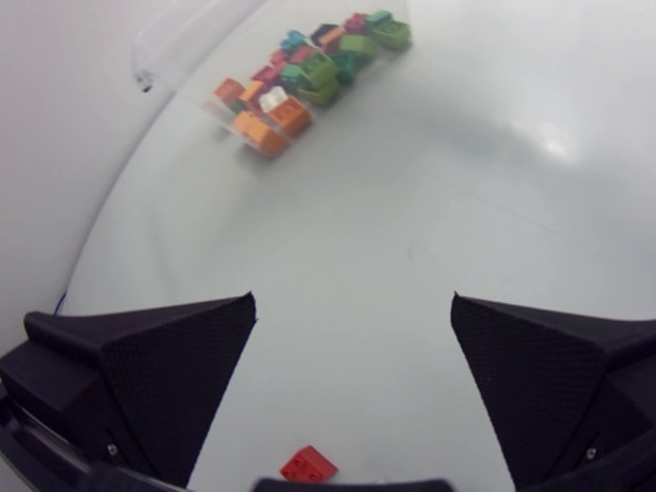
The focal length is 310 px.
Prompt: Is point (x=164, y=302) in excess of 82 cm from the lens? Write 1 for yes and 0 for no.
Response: 0

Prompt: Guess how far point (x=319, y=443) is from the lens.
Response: 21.3 cm

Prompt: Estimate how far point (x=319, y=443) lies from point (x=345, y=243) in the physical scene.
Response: 16.8 cm

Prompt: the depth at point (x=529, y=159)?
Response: 20.9 cm

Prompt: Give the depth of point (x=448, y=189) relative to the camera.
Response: 23.3 cm

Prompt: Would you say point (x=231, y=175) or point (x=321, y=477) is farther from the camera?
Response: point (x=231, y=175)

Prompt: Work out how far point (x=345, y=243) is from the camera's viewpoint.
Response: 25.8 cm

